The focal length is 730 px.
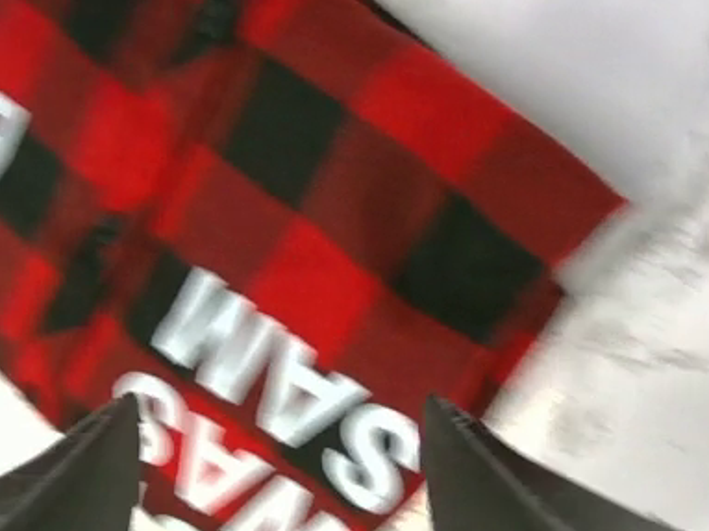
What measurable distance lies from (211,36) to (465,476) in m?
0.184

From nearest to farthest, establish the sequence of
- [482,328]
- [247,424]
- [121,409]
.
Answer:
1. [121,409]
2. [482,328]
3. [247,424]

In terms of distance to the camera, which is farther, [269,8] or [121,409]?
[269,8]

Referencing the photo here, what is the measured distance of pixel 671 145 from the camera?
9.37 inches

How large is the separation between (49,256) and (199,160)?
83 mm

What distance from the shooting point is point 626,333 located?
24.8cm

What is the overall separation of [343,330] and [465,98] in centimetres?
8.2

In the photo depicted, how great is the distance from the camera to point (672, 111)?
9.33 inches

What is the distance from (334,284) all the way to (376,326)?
20mm

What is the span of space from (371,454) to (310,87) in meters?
0.123

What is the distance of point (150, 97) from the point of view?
0.844 ft

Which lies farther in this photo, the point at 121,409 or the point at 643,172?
the point at 643,172

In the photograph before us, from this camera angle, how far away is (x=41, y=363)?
29.1 cm

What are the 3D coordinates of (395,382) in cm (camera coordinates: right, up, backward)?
(1.3, -3.8, -23.8)

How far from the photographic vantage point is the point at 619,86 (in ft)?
0.794

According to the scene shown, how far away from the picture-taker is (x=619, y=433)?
9.88 inches

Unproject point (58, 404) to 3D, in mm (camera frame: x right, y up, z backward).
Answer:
(-124, -58, -289)

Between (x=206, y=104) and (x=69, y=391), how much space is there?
5.15 inches

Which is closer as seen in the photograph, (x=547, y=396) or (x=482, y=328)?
(x=482, y=328)

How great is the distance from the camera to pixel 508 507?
0.092m

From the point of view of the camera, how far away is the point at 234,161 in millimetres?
248

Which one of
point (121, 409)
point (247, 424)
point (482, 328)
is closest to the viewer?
point (121, 409)

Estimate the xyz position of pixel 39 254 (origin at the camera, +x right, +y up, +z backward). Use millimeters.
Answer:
(-129, 5, -287)
